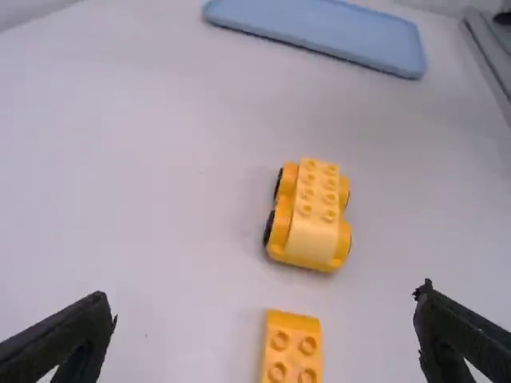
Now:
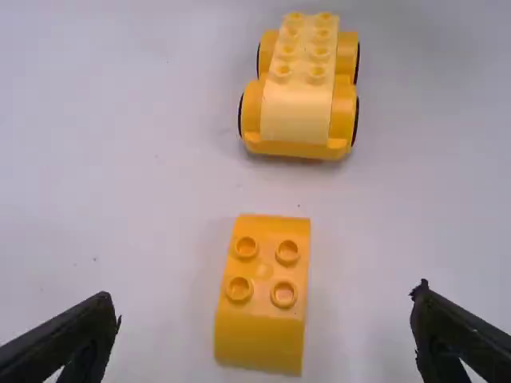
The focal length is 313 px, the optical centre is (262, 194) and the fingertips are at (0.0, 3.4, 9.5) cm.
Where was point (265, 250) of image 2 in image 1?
[293, 342]
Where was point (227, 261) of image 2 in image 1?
[266, 349]
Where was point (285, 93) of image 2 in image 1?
[307, 225]
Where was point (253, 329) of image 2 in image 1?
out of view
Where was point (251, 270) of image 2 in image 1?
[284, 357]
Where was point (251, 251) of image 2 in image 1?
[284, 343]
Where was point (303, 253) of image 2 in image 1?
[318, 346]
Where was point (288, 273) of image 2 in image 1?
[309, 361]
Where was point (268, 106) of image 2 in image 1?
[295, 233]
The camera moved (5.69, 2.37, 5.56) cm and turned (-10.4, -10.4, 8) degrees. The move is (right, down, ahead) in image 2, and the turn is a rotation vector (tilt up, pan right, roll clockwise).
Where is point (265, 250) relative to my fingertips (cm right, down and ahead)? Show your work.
Same point in image 1: (293, 342)
Lens distortion: small
Corrected for the turn = (293, 342) rotated by (10.4, 10.4, -8) degrees = (364, 272)
Parallax in x = 364 - 265 = 99 px
Pixels from centre = 364 - 262 = 102 px
Depth = (focal length * move right - pixels from centre * move ahead) / parallax = (313 * 5.69 - 102 * 5.56) / 99 = (1780.97 - 567.12) / 99 = 1213.85 / 99 = 12.3 cm
Right of the camera = (x - centre x) * depth / focal length = (265 - 262) * 12.3 / 313 = 0.1 cm
Down from the camera = (y - centre y) * depth / focal length = (250 - 194) * 12.3 / 313 = 2.2 cm
Offset = (right, down, depth) - fingertips = (0.1, 2.2, 12.3) - (0.0, 3.4, 9.5) = (0.1, -1.2, 2.8) cm
Between the fingers? no
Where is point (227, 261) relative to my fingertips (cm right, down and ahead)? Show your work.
Same point in image 1: (266, 349)
Lens distortion: small
Corrected for the turn = (266, 349) rotated by (10.4, 10.4, -8) degrees = (338, 280)
Parallax in x = 338 - 227 = 111 px
Pixels from centre = 338 - 262 = 76 px
Depth = (focal length * move right - pixels from centre * move ahead) / parallax = (313 * 5.69 - 76 * 5.56) / 111 = (1780.97 - 422.56) / 111 = 1358.41 / 111 = 12.2 cm
Right of the camera = (x - centre x) * depth / focal length = (227 - 262) * 12.2 / 313 = -1.4 cm
Down from the camera = (y - centre y) * depth / focal length = (261 - 194) * 12.2 / 313 = 2.6 cm
Offset = (right, down, depth) - fingertips = (-1.4, 2.6, 12.2) - (0.0, 3.4, 9.5) = (-1.4, -0.8, 2.7) cm
Between the fingers? no
